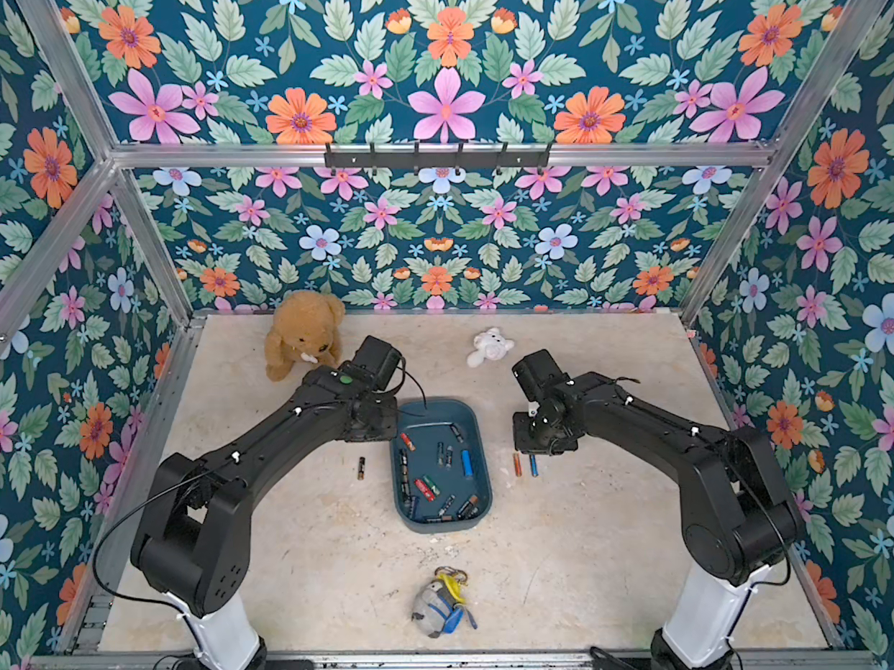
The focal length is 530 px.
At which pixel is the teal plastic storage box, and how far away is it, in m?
(441, 456), 0.982 m
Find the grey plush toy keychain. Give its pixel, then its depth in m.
(439, 609), 0.778 m
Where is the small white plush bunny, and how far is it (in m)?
(489, 344), 1.120 m
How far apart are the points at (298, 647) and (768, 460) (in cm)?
67.9
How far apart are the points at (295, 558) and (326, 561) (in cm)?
5.3
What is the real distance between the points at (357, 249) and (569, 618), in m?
0.801
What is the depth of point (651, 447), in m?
0.580
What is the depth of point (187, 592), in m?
0.470
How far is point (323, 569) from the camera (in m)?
0.869
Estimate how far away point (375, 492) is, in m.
0.947
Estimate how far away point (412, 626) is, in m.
0.803
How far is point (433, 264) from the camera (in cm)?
117.0
